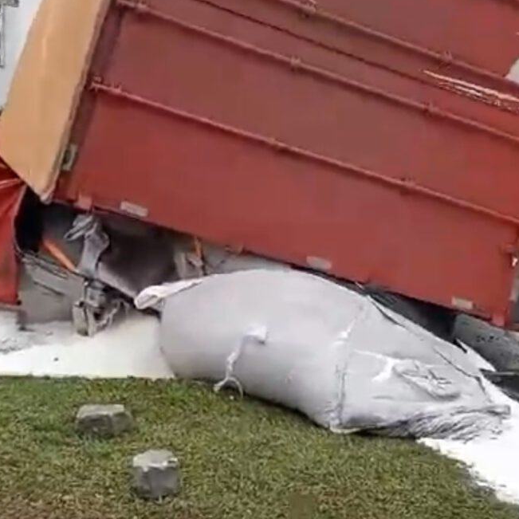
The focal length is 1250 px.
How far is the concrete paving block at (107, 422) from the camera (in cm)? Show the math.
Edges: (74, 421), (133, 421)
True span ~ 19.0 cm
Span in pixels = 133 - 74 = 59 px
Depth = focal length * true span / span in pixels = 1250 * 19.0 / 59 = 402.5 cm
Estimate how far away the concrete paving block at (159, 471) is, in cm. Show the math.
Edges: (131, 475), (181, 475)
True span ~ 14.3 cm
Span in pixels = 181 - 131 = 50 px
Depth = focal length * true span / span in pixels = 1250 * 14.3 / 50 = 357.5 cm
